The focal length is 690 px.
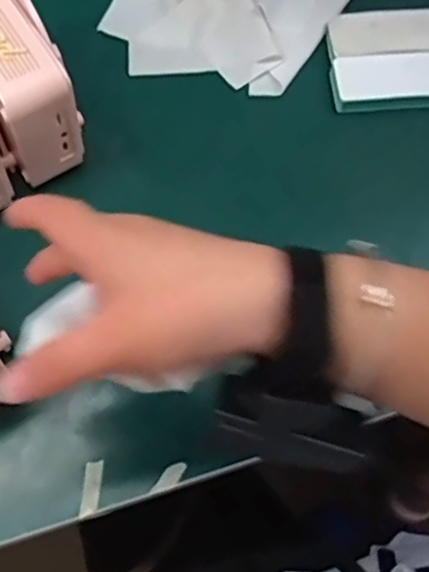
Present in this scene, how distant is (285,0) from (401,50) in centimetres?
9.9

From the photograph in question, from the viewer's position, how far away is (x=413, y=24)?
1.735 ft

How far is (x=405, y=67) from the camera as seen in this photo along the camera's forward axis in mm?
518

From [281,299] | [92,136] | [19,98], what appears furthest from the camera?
[92,136]

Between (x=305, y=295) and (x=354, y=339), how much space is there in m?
0.030

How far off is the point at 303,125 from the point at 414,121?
80 mm

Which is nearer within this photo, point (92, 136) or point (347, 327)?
point (347, 327)

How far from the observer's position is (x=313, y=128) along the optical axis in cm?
51.3

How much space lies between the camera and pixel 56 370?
293mm

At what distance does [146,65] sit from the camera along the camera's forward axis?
1.735 feet

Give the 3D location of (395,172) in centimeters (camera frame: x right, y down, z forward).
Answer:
(13.2, -8.3, 51.3)

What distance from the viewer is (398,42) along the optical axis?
527 millimetres

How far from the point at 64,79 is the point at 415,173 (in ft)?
0.857

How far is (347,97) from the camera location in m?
0.509

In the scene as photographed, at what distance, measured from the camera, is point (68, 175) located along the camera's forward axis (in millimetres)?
500

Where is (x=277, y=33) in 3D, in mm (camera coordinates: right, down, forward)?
(48, -196, 535)

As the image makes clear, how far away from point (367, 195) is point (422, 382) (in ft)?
0.785

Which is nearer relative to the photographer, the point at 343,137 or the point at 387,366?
the point at 387,366

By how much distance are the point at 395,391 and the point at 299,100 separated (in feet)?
0.943

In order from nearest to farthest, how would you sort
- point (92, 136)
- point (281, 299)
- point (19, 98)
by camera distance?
point (281, 299)
point (19, 98)
point (92, 136)

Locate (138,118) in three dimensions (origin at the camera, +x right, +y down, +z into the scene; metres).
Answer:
(-0.058, -0.127, 0.515)

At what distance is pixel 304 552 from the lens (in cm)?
58.8

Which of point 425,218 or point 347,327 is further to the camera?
point 425,218
